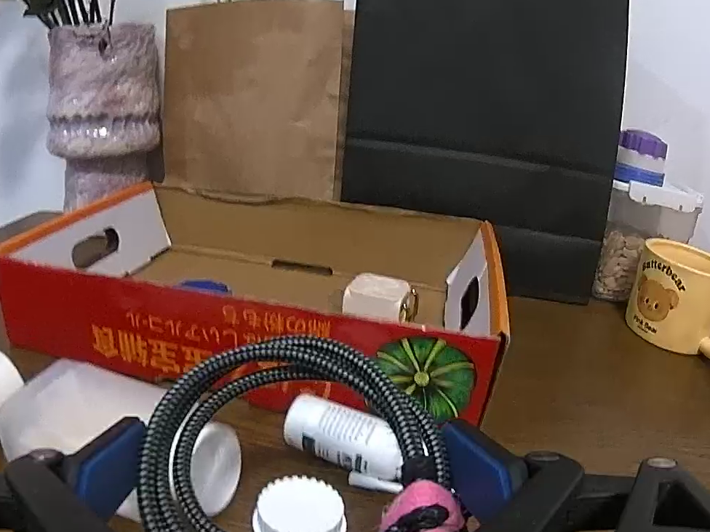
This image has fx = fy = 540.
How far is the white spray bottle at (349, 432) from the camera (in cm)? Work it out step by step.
Physical size ≈ 3.0 cm
Opposite edges: (338, 466), (357, 410)
Size in pixels = √((357 − 338)² + (466 − 410)²) = 59 px
Distance from the camera = focal length × physical size / size in pixels = 540 × 3.0 / 59 = 27.5 cm
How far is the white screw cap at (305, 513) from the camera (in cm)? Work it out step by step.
Physical size ≈ 4.0 cm
Opposite edges: (252, 513), (345, 513)
Size in pixels = 345 − 252 = 93 px
Distance from the camera = focal length × physical size / size in pixels = 540 × 4.0 / 93 = 23.2 cm
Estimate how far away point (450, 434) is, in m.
0.129
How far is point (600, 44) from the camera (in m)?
0.387
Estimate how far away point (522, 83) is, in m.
0.423
